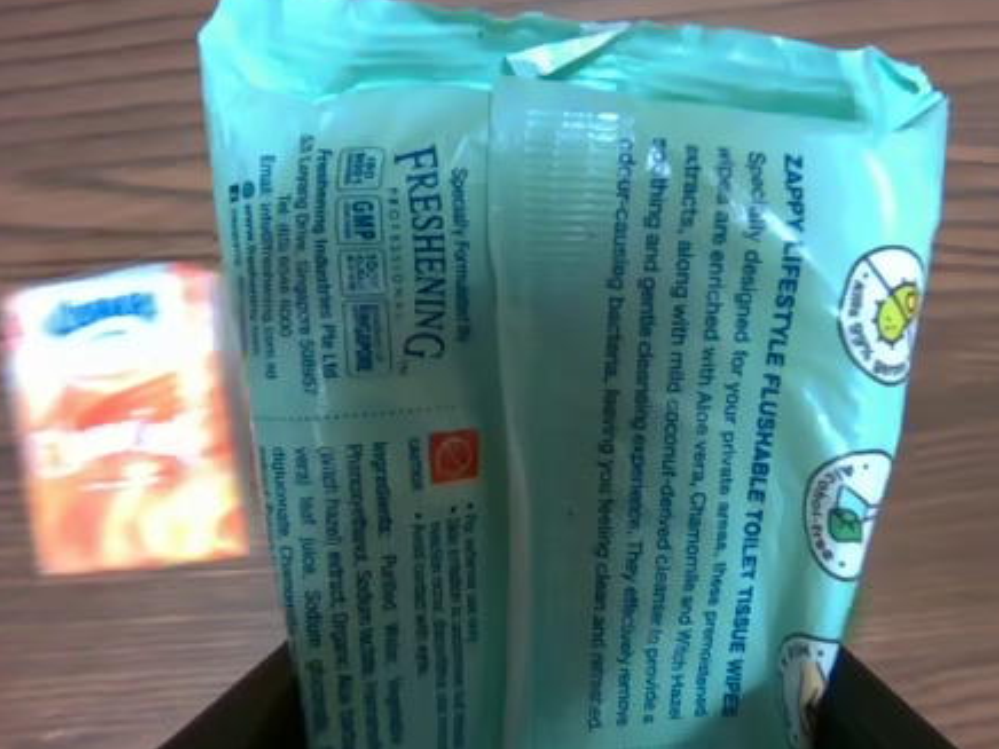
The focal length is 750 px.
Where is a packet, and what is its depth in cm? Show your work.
Pixel: (500, 296)
Edge pixels: (250, 396), (901, 396)
Span in the image = 901 - 250 = 651 px
Physical span: about 6.0 cm
Distance = focal length * physical span / span in the image = 750 * 6.0 / 651 = 6.9 cm
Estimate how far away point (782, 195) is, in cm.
6.5
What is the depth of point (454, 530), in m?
0.07
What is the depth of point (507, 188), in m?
0.07
